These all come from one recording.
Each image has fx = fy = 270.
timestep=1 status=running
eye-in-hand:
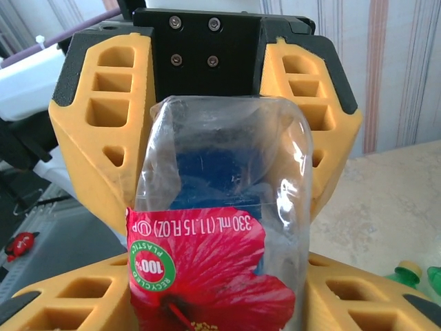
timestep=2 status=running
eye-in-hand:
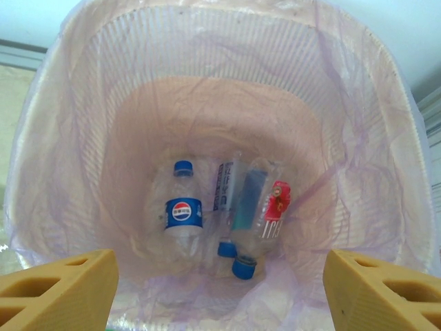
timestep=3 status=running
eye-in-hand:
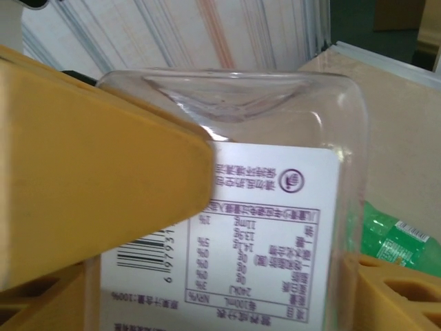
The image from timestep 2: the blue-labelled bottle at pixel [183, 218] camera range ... 15 inches
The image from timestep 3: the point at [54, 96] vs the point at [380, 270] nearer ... the point at [54, 96]
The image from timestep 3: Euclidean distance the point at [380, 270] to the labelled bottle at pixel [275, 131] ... 2 inches
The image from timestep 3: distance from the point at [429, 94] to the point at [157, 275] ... 23 inches
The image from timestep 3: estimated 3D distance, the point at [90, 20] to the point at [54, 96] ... 20 inches
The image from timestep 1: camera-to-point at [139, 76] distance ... 3 inches
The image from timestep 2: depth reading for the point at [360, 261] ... 3 inches
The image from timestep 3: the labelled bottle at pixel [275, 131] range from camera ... 2 inches
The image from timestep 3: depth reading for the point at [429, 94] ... 19 inches
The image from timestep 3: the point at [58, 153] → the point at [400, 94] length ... 23 inches
